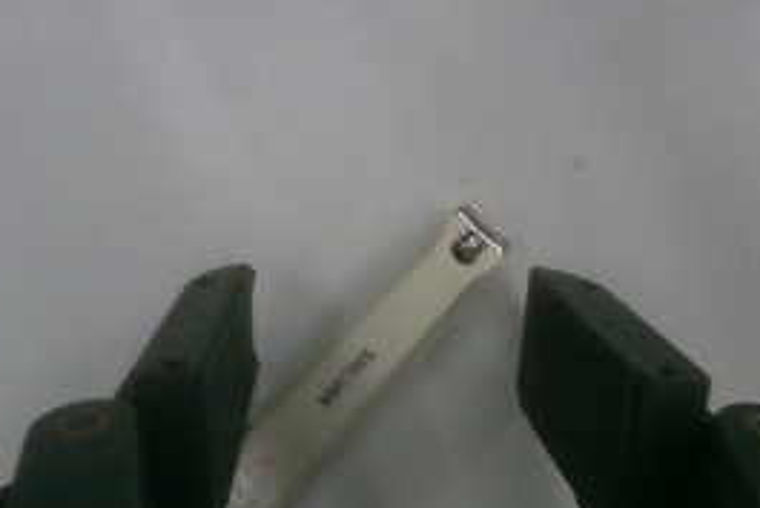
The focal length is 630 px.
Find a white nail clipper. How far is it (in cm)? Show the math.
Location: (299, 431)
Endpoints: (322, 356), (372, 399)
Span in pixels = sqrt((372 - 322)**2 + (399 - 356)**2) = 66 px
Real span ~ 1.0 cm
Depth = focal length * real span / span in pixels = 630 * 1.0 / 66 = 9.5 cm
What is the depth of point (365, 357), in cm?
9.8
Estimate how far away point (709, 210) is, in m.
0.113
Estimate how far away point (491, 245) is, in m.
0.103
